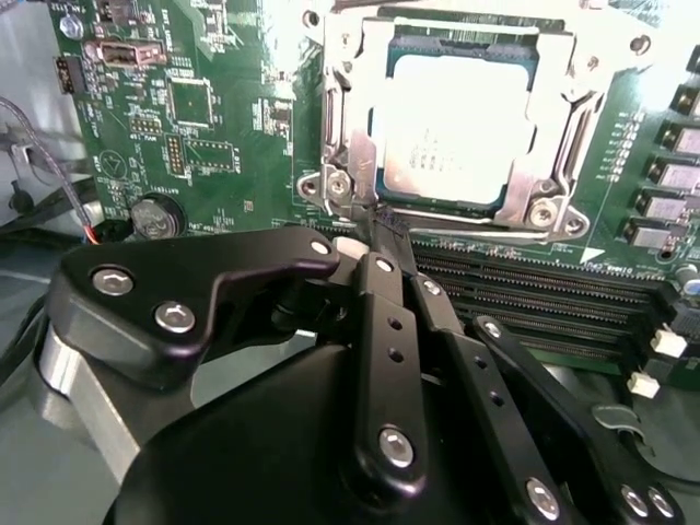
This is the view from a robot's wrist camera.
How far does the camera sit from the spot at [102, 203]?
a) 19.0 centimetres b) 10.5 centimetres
a) 19.0 centimetres
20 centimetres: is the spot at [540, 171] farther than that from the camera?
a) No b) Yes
a) No
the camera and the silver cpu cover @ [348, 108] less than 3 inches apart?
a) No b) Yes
a) No
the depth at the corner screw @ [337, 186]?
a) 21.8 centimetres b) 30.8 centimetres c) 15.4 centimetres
c) 15.4 centimetres
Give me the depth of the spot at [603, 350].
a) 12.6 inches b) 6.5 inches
b) 6.5 inches
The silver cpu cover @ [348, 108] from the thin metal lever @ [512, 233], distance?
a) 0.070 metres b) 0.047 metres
a) 0.070 metres
